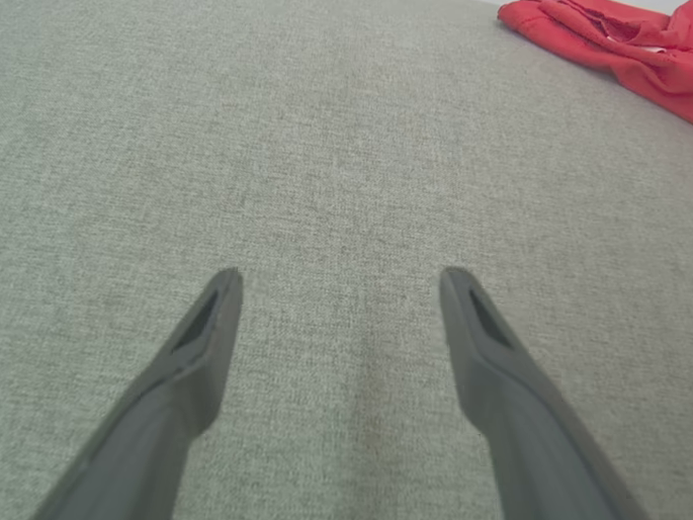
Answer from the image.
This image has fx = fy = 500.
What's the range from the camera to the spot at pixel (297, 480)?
About 13.7 cm.
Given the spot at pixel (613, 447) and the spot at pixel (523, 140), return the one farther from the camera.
The spot at pixel (523, 140).
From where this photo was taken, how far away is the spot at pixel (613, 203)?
About 22.3 cm.
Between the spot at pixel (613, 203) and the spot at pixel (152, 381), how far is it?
About 21.7 cm.
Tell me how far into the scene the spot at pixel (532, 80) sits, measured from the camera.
About 29.0 cm.
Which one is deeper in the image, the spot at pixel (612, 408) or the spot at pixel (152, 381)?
The spot at pixel (612, 408).
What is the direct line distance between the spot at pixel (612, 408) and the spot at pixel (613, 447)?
About 1.3 cm.
